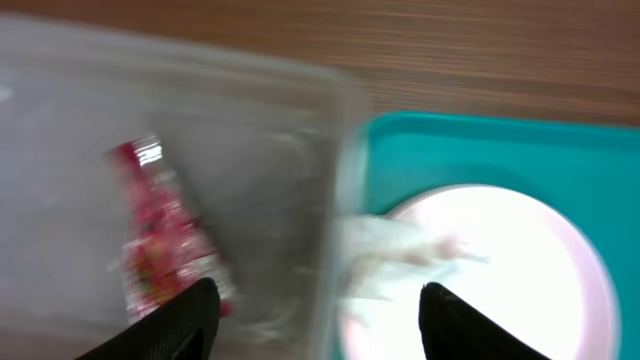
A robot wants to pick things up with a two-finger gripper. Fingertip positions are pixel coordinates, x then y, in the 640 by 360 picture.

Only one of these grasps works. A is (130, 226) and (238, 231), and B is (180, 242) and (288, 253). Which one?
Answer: A

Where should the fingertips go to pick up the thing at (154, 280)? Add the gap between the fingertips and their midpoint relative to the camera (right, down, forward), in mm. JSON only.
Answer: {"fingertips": [[120, 263], [222, 203]], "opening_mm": 83, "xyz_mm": [-106, 37, 228]}

